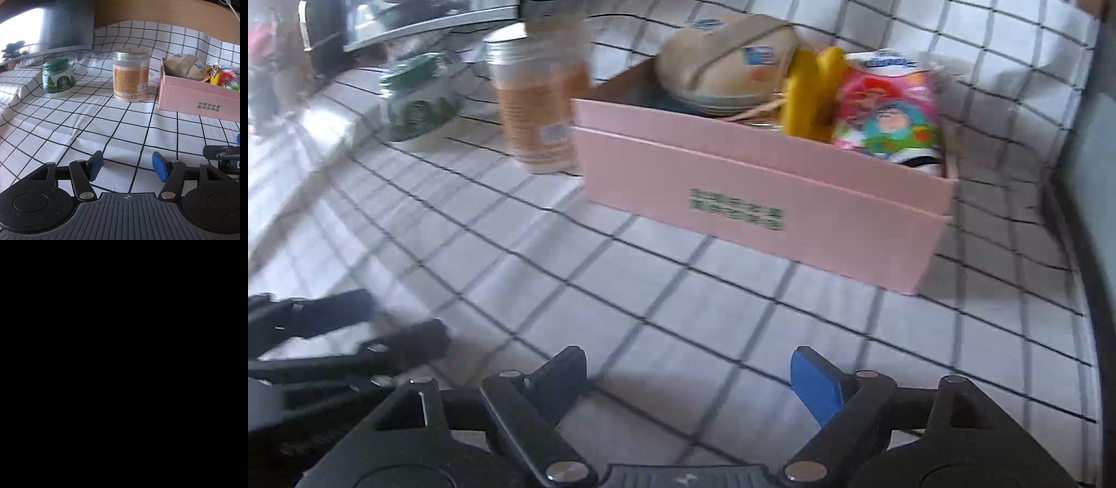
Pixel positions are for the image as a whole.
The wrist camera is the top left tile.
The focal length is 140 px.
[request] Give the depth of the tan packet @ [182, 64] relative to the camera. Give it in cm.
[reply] 25.0 centimetres
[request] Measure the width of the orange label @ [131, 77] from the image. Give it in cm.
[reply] 6.6 centimetres
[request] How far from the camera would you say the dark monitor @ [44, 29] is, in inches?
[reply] 13.5 inches
